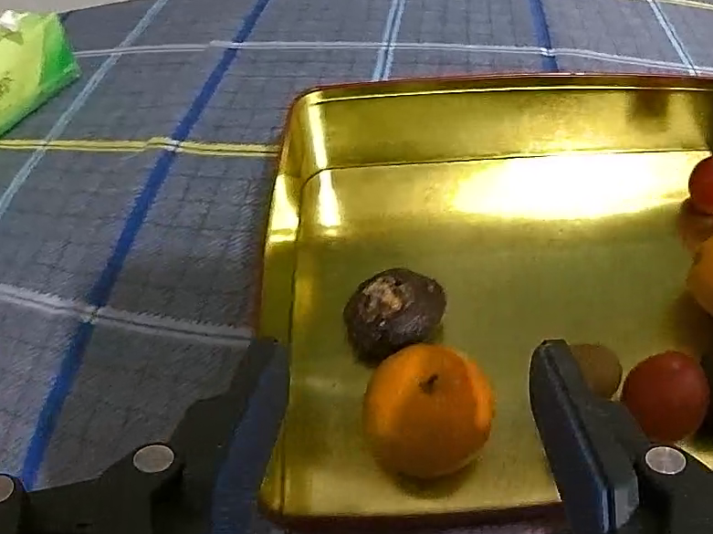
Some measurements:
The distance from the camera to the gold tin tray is 0.258 m.
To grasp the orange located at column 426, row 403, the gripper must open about 0.039 m.
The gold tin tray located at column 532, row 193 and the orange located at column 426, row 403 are 0.131 m apart.
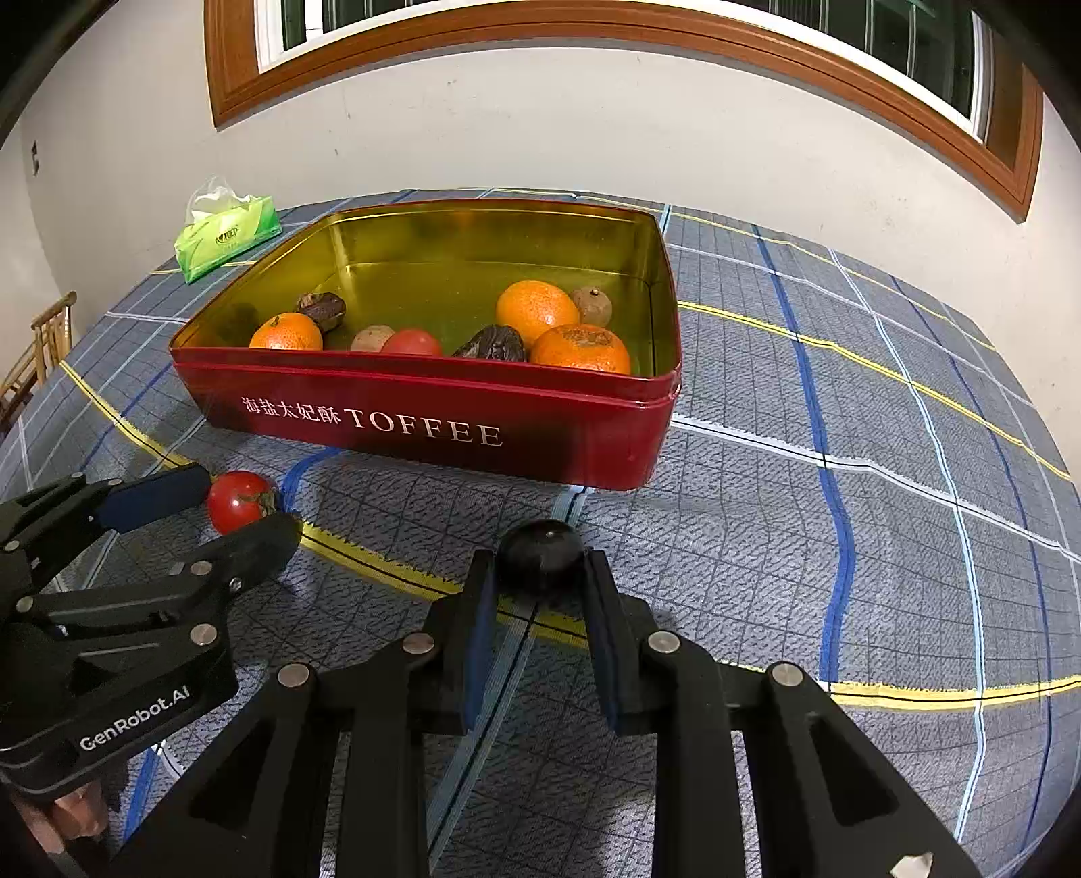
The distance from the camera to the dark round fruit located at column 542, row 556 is 0.109 m.
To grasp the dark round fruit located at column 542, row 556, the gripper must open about 0.024 m.
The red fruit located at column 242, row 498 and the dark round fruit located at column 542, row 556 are 0.108 m apart.
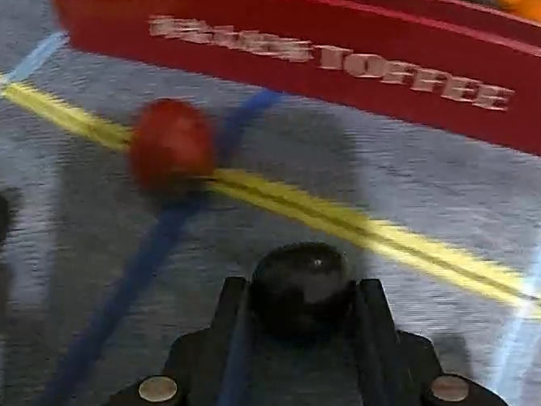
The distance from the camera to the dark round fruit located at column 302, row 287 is 0.109 m.
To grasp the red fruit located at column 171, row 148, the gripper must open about 0.025 m.
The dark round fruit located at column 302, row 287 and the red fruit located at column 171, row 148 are 0.054 m apart.
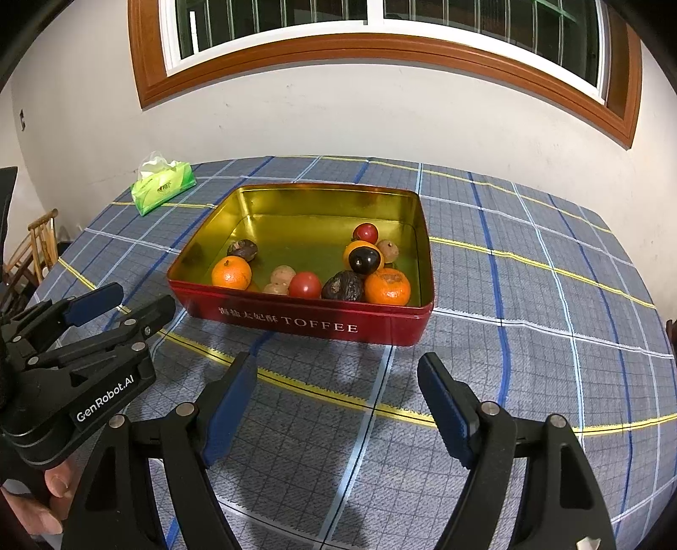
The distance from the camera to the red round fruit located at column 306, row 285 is 0.222 m.
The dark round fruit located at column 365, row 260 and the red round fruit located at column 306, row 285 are 0.054 m apart.
